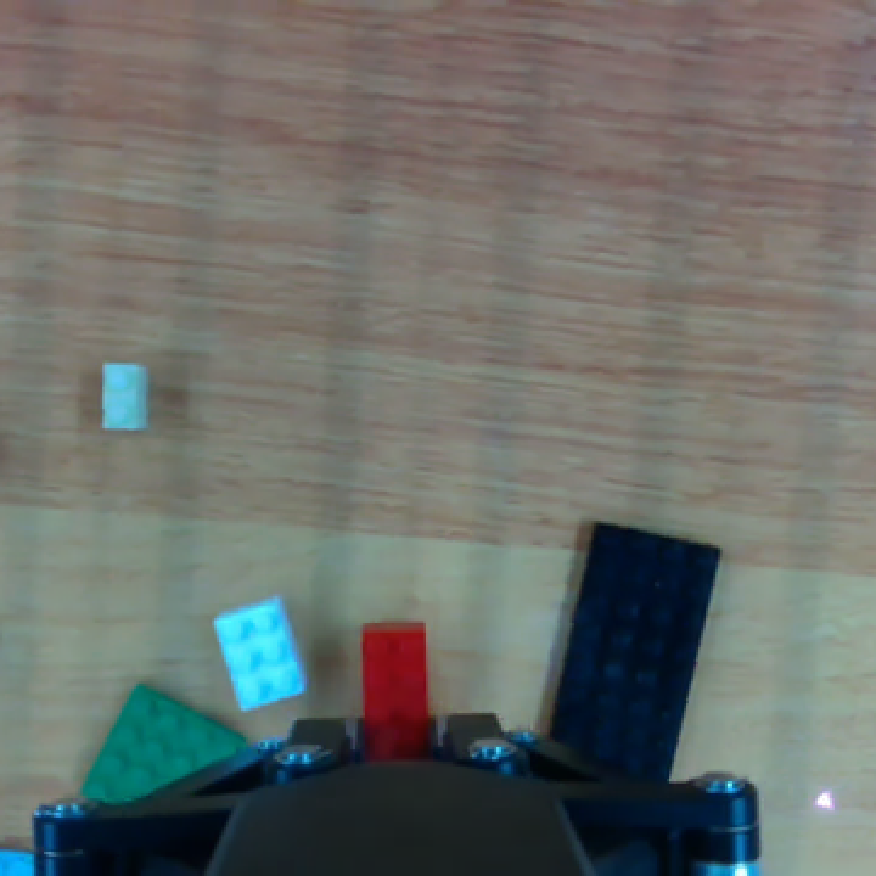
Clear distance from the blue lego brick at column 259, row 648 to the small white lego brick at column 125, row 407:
0.050 m
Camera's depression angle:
87°
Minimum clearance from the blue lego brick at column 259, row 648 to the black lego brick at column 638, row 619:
0.063 m
